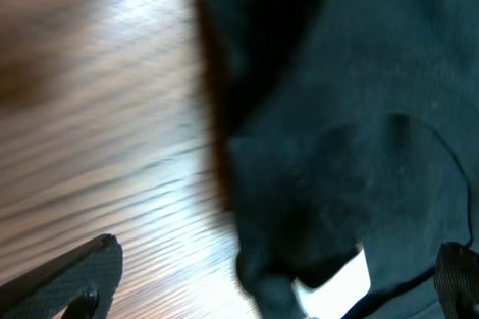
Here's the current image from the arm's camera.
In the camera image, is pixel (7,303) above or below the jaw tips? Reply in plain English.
Pixel (7,303) appears below the jaw tips in the camera image.
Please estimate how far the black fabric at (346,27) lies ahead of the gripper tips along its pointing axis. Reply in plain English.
Only counting the approach direction, the black fabric at (346,27) is forward of the fingertip plane by 7.3 centimetres.
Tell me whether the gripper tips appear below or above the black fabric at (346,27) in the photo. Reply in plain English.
In the photo, the gripper tips are below the black fabric at (346,27).
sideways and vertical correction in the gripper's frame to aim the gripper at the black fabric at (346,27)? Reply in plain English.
To line the gripper up with the black fabric at (346,27) in its own frame, it should move 2.8 centimetres to the right and 5.3 centimetres up.
